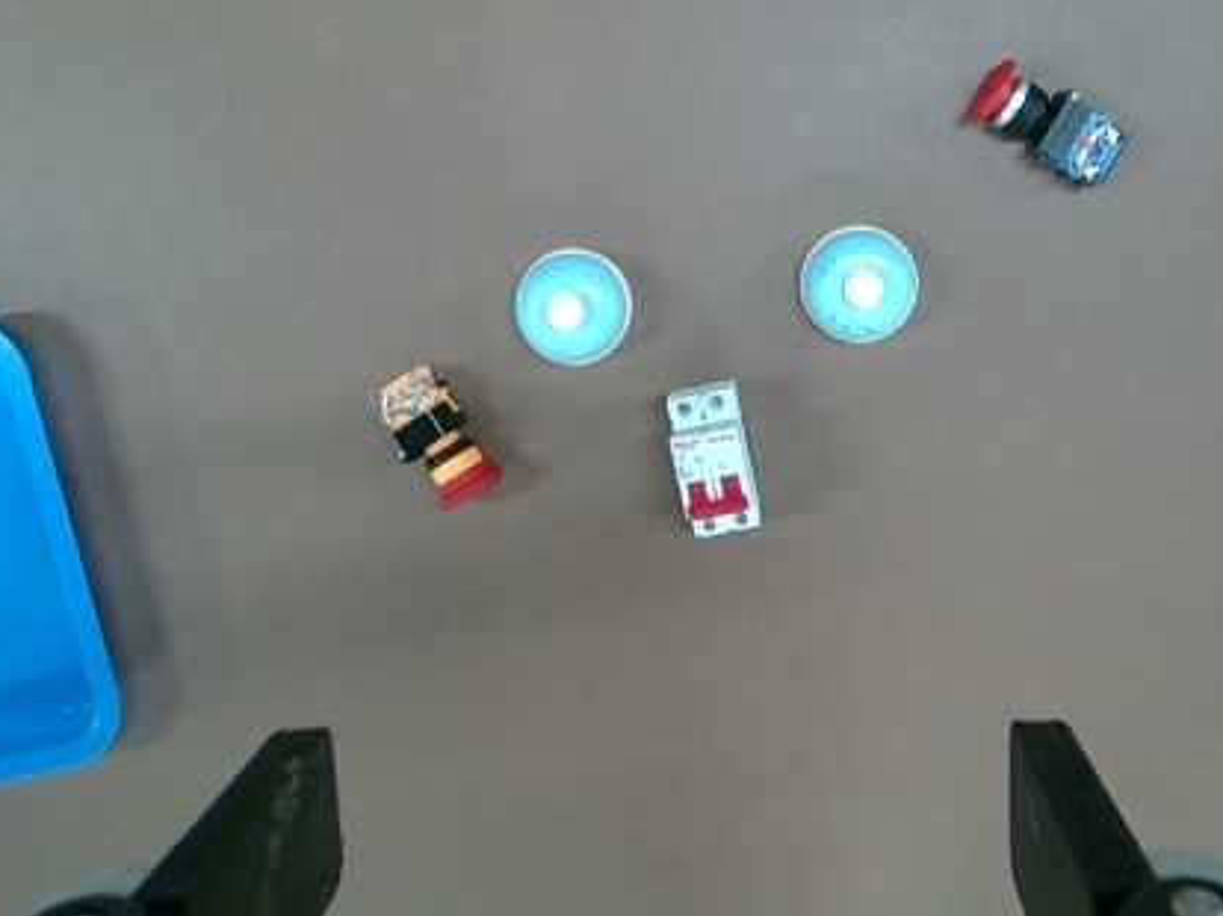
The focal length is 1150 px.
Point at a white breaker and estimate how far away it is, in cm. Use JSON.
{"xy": [713, 459], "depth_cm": 58.6}
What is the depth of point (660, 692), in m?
0.665
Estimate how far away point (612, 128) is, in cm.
62.9
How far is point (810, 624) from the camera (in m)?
0.660
